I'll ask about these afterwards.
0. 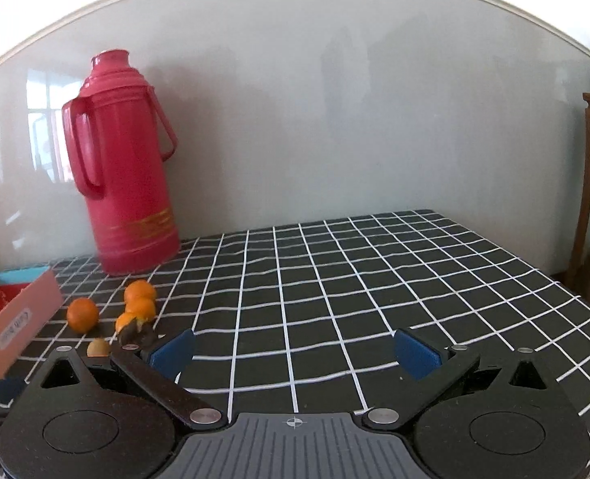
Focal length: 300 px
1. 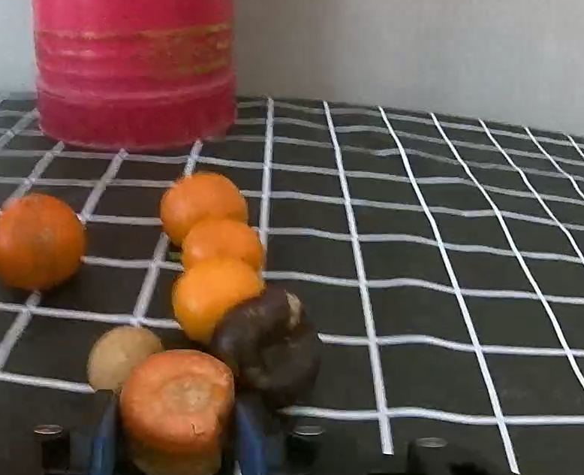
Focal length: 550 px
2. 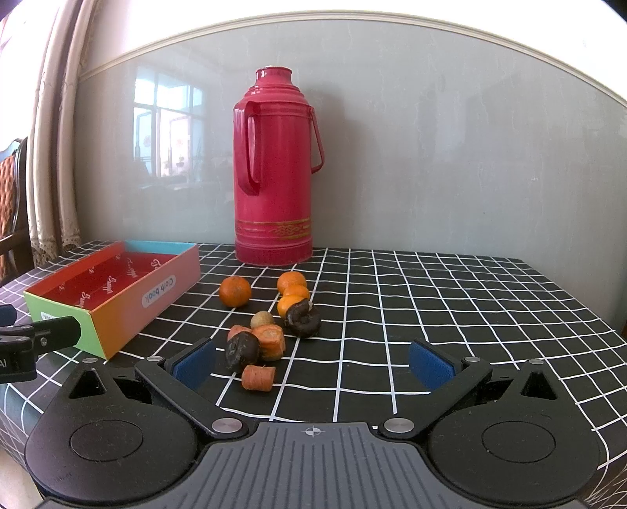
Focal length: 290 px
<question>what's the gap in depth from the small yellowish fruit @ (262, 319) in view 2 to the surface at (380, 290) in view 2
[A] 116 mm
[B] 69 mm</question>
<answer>A</answer>
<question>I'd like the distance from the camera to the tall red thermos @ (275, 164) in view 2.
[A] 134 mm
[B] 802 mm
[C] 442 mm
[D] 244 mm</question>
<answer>C</answer>
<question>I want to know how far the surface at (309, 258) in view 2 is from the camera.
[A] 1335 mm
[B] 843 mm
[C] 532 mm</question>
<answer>C</answer>
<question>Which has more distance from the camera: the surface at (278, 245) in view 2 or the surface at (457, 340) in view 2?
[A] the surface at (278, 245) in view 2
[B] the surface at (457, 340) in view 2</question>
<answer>A</answer>
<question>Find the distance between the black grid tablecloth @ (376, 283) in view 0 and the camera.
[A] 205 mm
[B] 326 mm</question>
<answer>B</answer>
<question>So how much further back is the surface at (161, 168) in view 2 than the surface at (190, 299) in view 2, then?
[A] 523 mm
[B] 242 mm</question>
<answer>B</answer>
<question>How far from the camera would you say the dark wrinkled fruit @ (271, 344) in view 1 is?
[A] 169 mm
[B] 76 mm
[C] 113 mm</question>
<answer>A</answer>
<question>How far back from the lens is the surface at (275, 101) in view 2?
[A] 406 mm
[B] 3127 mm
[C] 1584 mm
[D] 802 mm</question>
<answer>A</answer>
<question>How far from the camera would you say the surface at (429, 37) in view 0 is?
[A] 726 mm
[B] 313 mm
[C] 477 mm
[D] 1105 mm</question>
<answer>C</answer>
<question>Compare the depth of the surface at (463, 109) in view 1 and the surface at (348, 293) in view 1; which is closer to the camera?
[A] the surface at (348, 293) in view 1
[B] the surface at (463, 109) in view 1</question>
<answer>A</answer>
